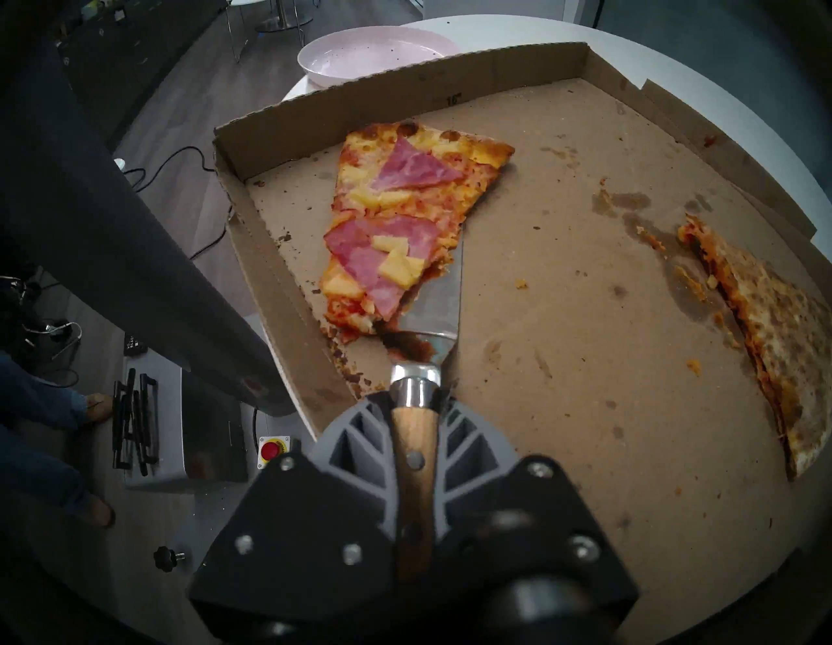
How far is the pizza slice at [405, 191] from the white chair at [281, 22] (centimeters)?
378.9
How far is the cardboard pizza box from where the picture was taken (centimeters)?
17.1
